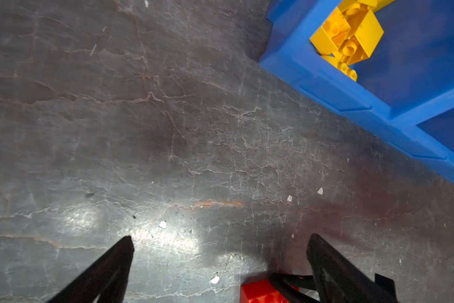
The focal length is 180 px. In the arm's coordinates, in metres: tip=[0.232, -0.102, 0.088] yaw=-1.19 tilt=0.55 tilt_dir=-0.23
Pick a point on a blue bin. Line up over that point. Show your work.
Blue bin: at (408, 99)
Going straight down, the gripper lands at: (190, 198)
Offset right in the picture ≈ 0.195 m
Offset up in the picture ≈ 0.089 m
Picture right, in the arm's axes = (cos(yaw), sin(yaw)) = (cos(-1.19), sin(-1.19)) = (0.372, -0.928)
Picture up, in the arm's axes = (-sin(yaw), cos(yaw)) = (0.928, 0.372)
Move = offset right * picture right + offset up * picture up = 0.195 * (0.372, -0.928) + 0.089 * (0.928, 0.372) = (0.155, -0.148) m
New position = tip + move = (0.232, -0.102) + (0.155, -0.148) = (0.387, -0.250) m
Distance to move = sqrt(0.155^2 + (-0.148)^2) = 0.214 m
Lined up before moving (within 0.02 m)? 0.214 >= 0.02, so no
